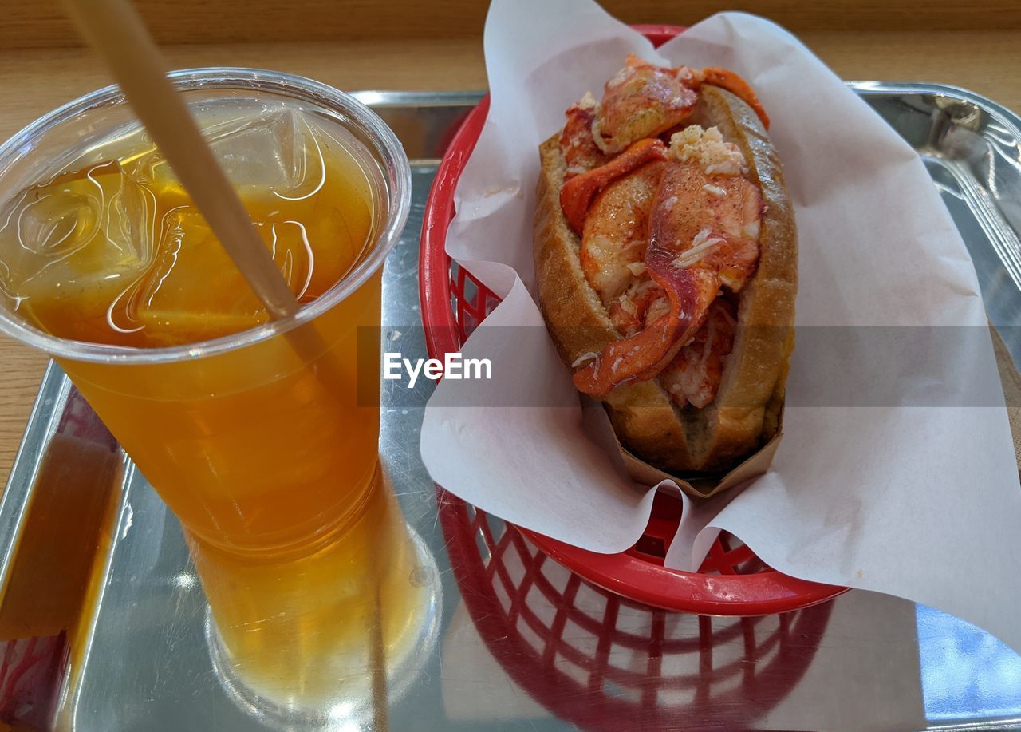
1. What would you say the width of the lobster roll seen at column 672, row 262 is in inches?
approx. 3.4 inches
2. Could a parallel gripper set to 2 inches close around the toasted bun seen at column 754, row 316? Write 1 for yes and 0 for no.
0
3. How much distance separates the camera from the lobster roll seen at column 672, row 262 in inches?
approx. 12.8 inches
